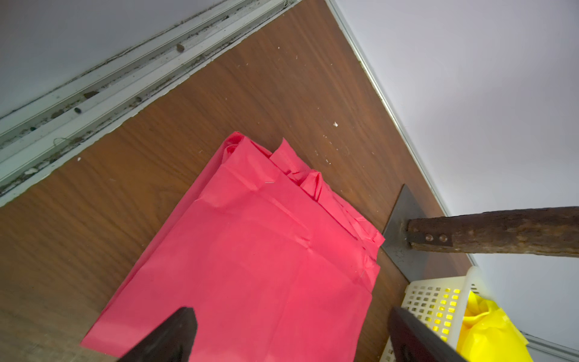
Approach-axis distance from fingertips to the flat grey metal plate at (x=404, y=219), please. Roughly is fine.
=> About 28 centimetres.
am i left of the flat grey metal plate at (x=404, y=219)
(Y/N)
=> Y.
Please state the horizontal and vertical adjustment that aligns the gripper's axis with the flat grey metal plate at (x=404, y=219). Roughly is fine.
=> Right 23 centimetres and down 14 centimetres.
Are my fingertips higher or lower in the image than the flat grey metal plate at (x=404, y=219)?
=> Lower.
